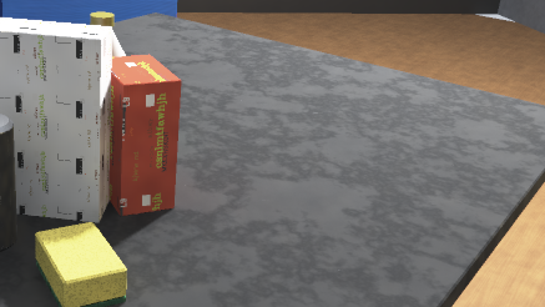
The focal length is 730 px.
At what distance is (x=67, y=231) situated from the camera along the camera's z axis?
2.261ft

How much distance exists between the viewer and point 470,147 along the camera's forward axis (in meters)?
1.095

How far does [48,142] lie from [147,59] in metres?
0.157

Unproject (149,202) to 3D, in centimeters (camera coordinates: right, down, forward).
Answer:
(-13.8, 5.5, 81.0)

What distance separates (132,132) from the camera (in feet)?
2.509

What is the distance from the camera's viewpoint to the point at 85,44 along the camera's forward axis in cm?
69.9

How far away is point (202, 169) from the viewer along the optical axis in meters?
0.934

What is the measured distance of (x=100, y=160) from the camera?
0.754m

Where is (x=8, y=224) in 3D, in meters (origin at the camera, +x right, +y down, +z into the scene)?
(-0.261, 0.070, 0.699)

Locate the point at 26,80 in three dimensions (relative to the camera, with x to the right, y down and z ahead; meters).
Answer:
(-0.248, -0.074, 0.715)

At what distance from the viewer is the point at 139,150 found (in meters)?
0.777

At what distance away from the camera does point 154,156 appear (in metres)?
0.789

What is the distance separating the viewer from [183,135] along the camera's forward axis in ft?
3.372
